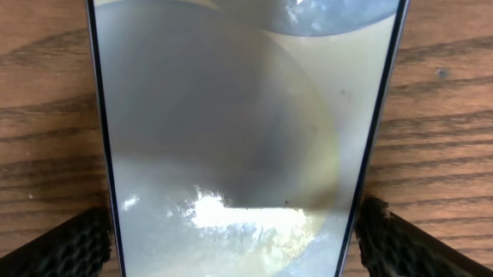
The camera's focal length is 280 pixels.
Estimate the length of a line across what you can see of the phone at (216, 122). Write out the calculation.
True size ≈ 8.3 cm
Edge pixels: (100, 122), (377, 122)
Size in pixels = 377 - 100 = 277 px
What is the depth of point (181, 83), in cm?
7.6
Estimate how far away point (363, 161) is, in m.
0.09
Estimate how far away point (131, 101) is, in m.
0.08
